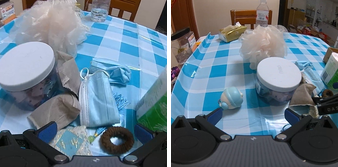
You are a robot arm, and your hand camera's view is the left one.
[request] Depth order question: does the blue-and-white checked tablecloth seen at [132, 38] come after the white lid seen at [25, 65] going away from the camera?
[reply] Yes
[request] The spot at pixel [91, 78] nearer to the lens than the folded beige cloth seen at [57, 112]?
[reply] No
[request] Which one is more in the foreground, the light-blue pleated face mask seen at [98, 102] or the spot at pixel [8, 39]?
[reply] The light-blue pleated face mask seen at [98, 102]
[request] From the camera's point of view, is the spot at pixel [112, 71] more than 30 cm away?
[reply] No
